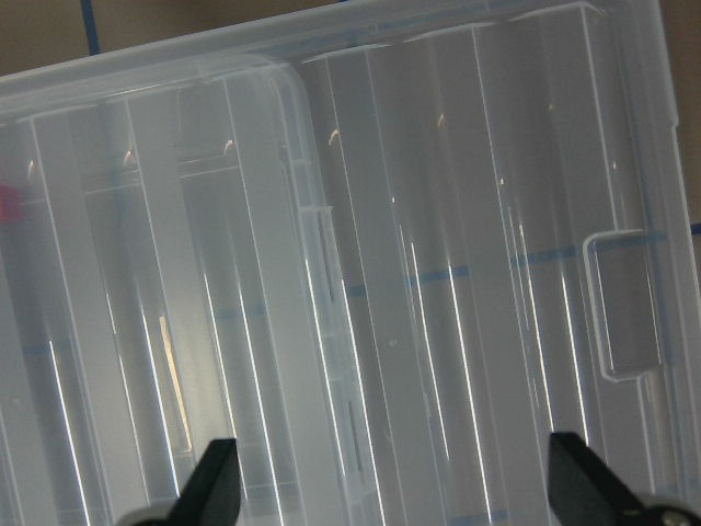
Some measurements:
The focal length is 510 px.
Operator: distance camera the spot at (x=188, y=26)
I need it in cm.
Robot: The spot at (x=188, y=26) sits about 48.0 cm away.
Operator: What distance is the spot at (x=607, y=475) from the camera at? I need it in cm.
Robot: It's 11.9 cm away.
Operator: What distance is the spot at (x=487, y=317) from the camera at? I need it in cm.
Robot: 48.0 cm or so.
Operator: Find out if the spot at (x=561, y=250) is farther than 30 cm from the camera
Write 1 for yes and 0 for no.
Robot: 1
